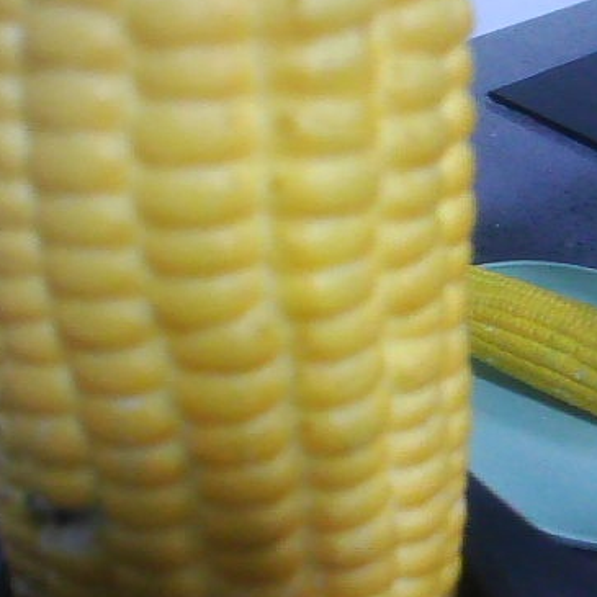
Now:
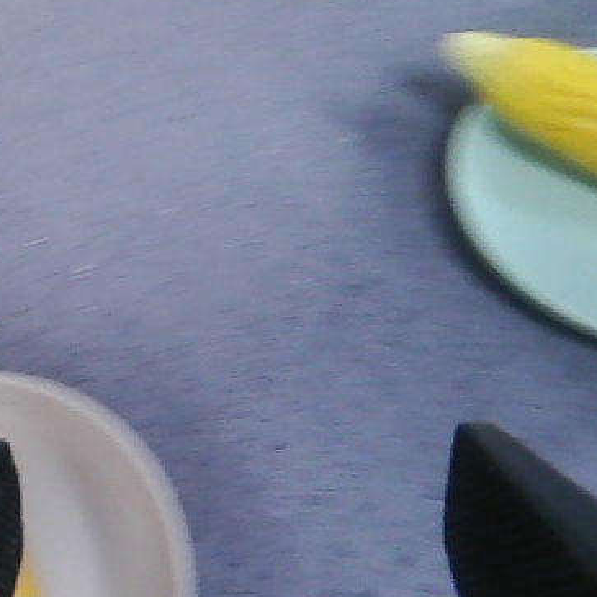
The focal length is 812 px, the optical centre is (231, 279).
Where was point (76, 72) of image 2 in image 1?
hidden
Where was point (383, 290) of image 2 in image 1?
hidden
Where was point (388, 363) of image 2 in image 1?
hidden
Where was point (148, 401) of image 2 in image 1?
out of view
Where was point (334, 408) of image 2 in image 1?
out of view
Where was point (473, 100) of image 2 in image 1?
hidden
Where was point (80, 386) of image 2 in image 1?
hidden
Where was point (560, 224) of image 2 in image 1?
[487, 426]
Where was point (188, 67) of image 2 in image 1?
hidden
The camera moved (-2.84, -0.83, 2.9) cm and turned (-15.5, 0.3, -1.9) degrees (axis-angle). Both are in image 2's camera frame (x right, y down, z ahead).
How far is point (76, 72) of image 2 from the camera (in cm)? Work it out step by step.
Same point in image 1: hidden, so can't triangulate
Depth by eye ~ 47.7 cm
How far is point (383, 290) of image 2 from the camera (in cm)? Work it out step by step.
Same point in image 1: hidden, so can't triangulate
Depth by eye ~ 35.8 cm
